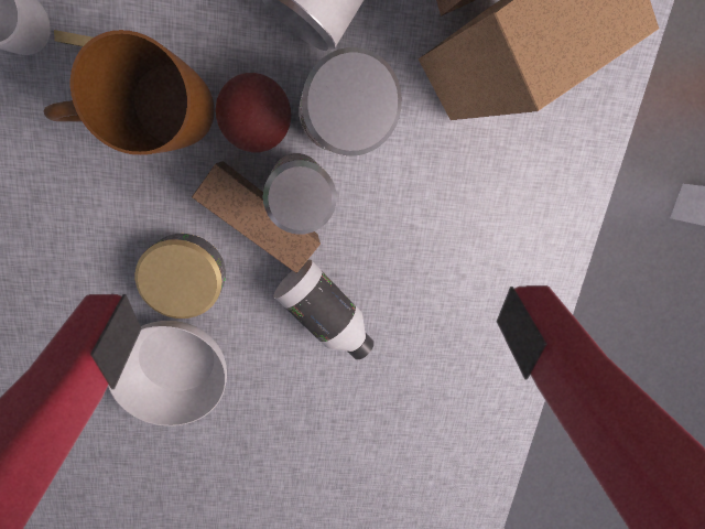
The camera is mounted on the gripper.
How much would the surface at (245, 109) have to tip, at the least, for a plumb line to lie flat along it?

82 deg.

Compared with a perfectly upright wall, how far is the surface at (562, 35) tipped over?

90 deg.

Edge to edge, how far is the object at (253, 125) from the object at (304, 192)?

1.2 cm.

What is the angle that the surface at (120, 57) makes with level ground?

89 deg.

